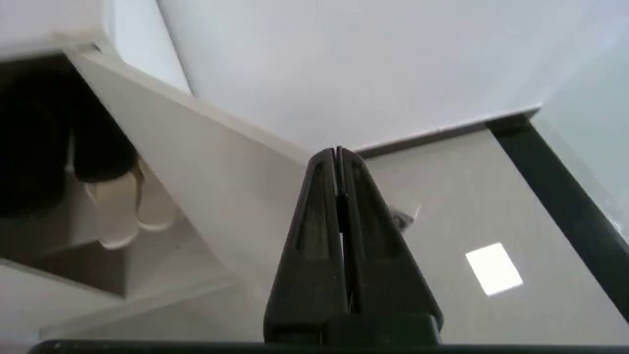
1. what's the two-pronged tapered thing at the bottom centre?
the gripper's fingers
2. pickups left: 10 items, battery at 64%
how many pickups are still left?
There are 10 items left to pick up.
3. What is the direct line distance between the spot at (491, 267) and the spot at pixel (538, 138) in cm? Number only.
59.5
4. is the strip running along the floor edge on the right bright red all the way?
no, it's black
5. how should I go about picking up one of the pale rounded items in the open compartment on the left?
Go in slowly, clear the compartment's edges, and grip it gently so it doesn't get squashed.
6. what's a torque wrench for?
It tightens a bolt or nut to a set torque so it's neither too loose nor too tight.
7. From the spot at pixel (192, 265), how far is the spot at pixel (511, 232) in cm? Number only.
103.7
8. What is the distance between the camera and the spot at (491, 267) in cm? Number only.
105.3
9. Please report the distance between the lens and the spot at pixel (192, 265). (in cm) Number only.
84.4
